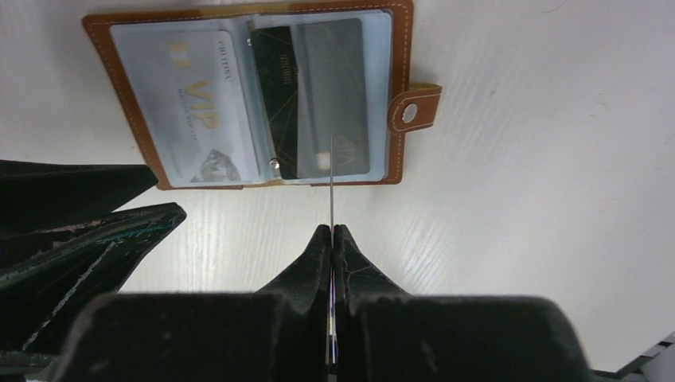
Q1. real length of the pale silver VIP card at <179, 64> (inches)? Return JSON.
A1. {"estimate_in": 3.4}

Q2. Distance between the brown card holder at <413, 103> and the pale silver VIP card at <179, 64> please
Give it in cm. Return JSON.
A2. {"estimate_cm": 11.9}

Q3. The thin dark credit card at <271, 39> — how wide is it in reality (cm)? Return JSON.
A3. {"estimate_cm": 1.8}

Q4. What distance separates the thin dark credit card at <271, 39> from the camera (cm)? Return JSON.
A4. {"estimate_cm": 16.2}

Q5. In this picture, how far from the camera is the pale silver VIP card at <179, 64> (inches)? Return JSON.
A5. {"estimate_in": 6.7}

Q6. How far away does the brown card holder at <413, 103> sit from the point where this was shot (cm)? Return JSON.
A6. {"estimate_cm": 17.8}

